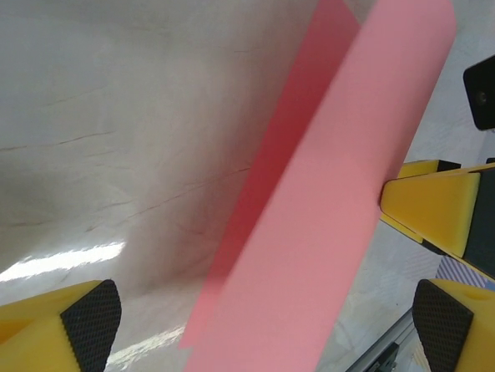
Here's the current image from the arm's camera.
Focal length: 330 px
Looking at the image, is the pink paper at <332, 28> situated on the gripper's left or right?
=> Right, that's it.
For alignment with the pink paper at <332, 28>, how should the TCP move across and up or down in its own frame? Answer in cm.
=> It's 3.7 cm right and 6.5 cm up.
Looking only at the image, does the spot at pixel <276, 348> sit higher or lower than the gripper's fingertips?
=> The spot at pixel <276, 348> is lower in the image.
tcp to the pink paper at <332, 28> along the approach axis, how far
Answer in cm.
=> Still 12.0 cm.
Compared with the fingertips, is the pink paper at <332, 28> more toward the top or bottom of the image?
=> The pink paper at <332, 28> is closer to the top edge than the fingertips.
